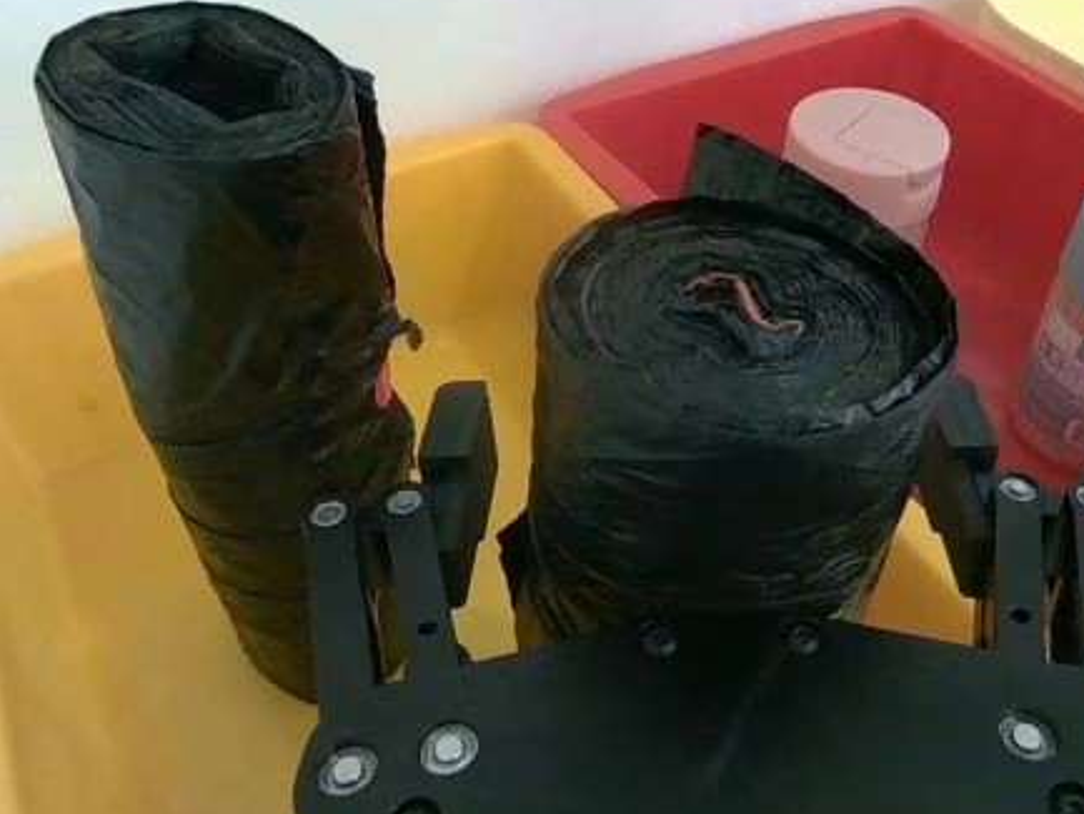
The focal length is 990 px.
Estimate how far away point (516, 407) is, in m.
0.325
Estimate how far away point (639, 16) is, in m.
0.348
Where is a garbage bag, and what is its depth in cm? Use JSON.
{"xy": [219, 141], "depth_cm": 14.9}
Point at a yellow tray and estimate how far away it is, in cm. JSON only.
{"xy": [118, 750], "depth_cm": 23.6}
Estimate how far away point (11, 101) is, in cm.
24.1
